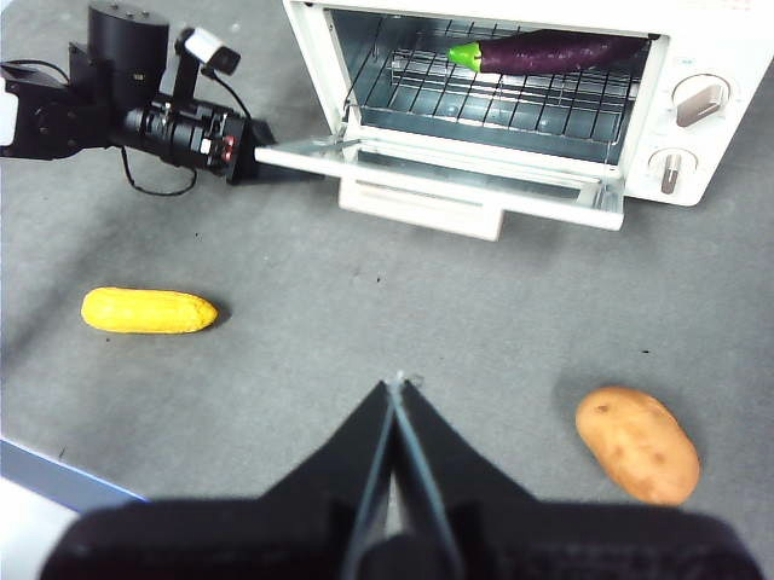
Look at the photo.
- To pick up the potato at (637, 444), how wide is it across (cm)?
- Roughly 6.2 cm
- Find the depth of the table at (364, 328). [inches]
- Roughly 20.3 in
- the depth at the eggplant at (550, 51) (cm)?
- Roughly 50.2 cm
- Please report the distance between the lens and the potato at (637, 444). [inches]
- Roughly 14.9 in
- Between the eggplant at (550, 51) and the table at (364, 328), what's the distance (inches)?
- Roughly 12.1 in
